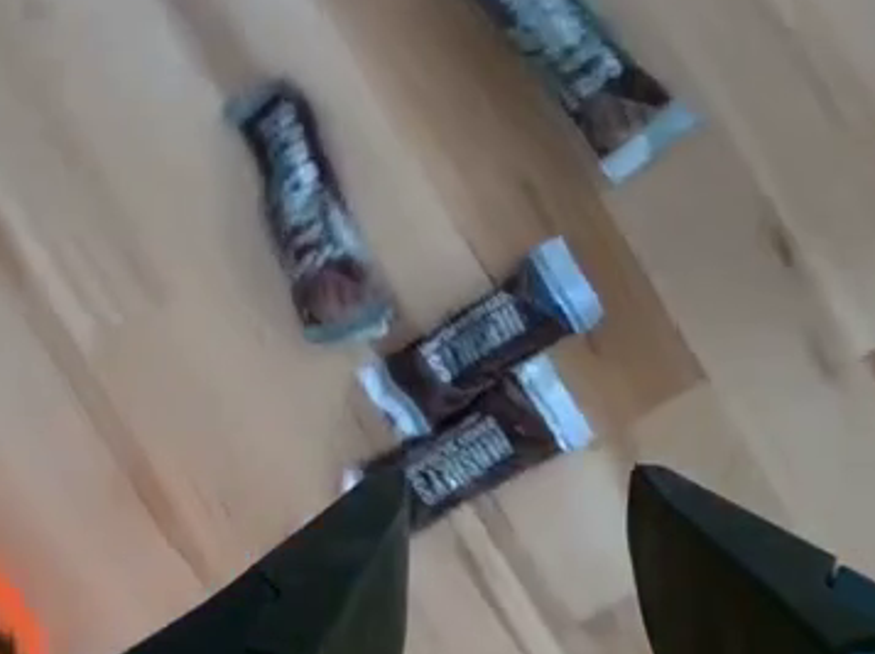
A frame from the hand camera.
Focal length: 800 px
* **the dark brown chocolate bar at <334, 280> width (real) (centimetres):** 2.5
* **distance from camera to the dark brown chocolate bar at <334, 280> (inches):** 9.9
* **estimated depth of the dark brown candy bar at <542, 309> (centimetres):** 24.2
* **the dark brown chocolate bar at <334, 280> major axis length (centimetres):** 8.6
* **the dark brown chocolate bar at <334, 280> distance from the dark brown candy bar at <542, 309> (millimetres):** 66
